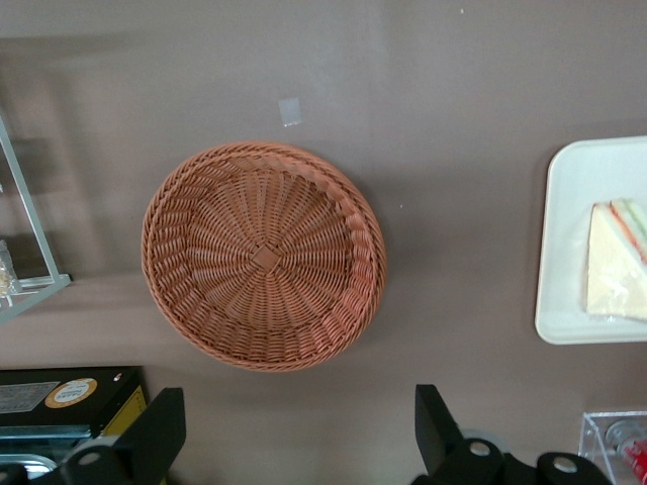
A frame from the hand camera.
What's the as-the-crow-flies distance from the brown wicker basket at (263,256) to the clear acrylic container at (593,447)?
22.3in
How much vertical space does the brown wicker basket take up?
2.3in
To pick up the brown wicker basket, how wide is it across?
11.4in
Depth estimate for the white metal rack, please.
21.5in
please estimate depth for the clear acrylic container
23.0in
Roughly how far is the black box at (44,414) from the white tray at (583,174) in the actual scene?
28.8in
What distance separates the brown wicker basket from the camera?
20.0in
